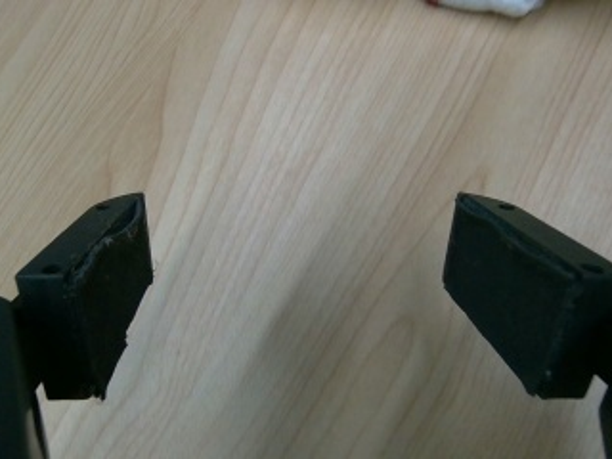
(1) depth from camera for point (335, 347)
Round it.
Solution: About 12 centimetres
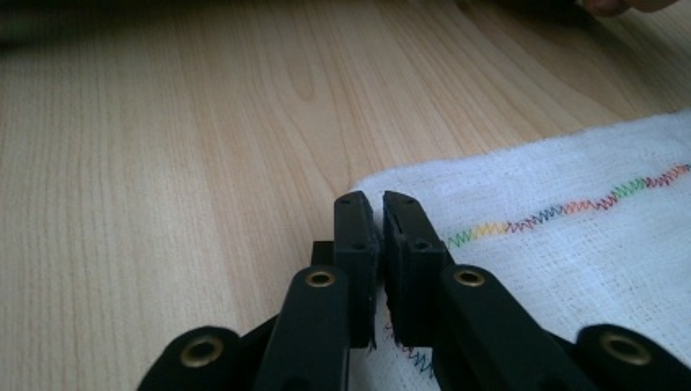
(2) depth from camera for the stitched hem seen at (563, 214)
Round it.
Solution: About 10 centimetres
